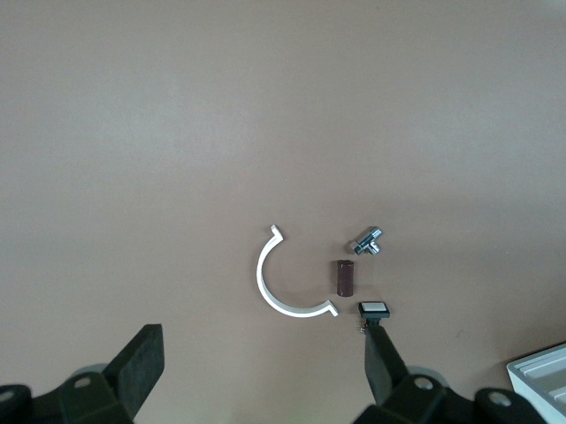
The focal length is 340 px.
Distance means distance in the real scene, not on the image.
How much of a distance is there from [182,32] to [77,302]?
52.2cm

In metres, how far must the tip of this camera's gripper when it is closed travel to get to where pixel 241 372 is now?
0.56

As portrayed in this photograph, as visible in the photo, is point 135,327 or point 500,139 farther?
point 135,327

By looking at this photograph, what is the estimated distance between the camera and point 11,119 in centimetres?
58.4

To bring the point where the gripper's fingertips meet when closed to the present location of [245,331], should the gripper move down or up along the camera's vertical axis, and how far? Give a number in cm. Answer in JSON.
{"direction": "down", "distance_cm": 15.8}

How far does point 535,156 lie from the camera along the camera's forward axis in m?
0.60

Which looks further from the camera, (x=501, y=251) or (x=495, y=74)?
(x=501, y=251)

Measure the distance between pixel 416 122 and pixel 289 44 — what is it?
0.25 meters

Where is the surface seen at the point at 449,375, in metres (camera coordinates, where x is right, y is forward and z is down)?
(0.321, 0.666, 0.315)

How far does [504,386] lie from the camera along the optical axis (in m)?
0.67

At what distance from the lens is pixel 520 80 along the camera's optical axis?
1.897 feet

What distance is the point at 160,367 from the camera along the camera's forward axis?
0.516ft

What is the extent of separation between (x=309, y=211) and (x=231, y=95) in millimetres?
240

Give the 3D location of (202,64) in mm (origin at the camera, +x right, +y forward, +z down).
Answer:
(-140, 571, -254)

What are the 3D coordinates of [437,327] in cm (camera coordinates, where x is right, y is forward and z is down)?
(28.9, 65.0, 21.3)

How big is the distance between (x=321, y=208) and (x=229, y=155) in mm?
186

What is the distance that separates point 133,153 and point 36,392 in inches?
20.18

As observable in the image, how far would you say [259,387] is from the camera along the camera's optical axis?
0.67 meters

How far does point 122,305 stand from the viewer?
2.097 feet

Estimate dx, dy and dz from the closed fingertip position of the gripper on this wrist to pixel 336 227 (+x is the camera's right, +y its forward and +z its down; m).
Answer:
(0.101, 0.453, -0.041)

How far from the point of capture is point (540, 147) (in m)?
0.60

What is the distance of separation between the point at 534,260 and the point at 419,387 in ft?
2.22

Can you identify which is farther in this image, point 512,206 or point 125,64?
point 512,206

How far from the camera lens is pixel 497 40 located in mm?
567

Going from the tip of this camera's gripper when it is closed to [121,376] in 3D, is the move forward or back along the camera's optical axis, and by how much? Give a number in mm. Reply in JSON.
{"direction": "back", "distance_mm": 49}
